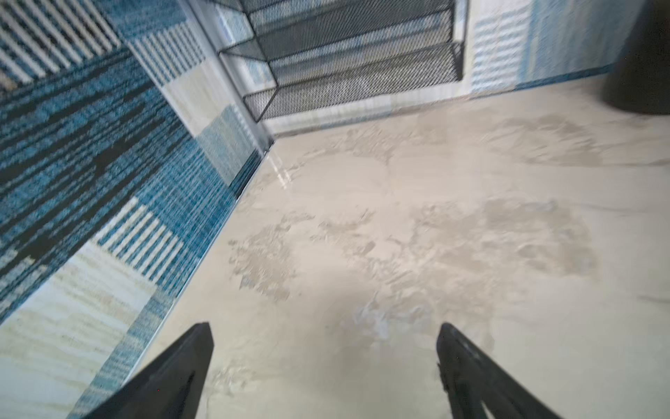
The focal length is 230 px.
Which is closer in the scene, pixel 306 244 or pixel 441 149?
pixel 306 244

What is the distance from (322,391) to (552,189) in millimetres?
285

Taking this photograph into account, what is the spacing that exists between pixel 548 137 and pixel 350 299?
30.2 cm

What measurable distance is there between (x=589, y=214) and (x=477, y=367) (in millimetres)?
238

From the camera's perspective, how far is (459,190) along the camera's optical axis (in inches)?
10.79

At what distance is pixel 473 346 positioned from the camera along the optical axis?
0.079 m

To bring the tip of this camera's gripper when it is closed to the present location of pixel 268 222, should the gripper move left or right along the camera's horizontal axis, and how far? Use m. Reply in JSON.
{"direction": "left", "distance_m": 0.079}

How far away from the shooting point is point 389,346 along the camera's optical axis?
193 millimetres

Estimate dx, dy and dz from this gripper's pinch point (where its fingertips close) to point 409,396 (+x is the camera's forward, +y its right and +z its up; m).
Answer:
(0.073, 0.064, -0.079)

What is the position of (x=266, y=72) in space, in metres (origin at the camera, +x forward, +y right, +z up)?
(0.476, -0.111, 0.247)

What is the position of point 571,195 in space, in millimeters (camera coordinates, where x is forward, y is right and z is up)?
(227, 243, 6)

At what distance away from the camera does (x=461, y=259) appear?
221mm

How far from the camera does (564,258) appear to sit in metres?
0.194

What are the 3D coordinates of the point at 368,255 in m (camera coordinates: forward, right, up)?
(0.257, 0.051, -0.054)

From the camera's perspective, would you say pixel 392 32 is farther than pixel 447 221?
Yes

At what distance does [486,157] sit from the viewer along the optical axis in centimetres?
29.5

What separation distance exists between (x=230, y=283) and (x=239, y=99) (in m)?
0.377

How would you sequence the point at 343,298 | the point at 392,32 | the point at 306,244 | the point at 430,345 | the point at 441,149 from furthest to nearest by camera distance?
the point at 392,32
the point at 441,149
the point at 306,244
the point at 343,298
the point at 430,345

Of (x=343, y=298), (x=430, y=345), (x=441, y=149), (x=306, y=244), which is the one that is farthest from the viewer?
(x=441, y=149)

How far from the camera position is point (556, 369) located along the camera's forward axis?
0.503 feet

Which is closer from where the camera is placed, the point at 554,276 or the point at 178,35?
the point at 554,276

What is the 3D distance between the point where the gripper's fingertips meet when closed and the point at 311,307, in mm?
152

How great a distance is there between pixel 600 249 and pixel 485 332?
4.63 inches

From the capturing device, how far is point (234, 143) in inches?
20.13

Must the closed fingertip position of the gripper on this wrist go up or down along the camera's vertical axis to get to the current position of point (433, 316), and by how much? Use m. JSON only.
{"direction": "down", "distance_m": 0.039}

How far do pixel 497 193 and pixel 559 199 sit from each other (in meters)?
0.049

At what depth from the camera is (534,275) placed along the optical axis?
0.193 m
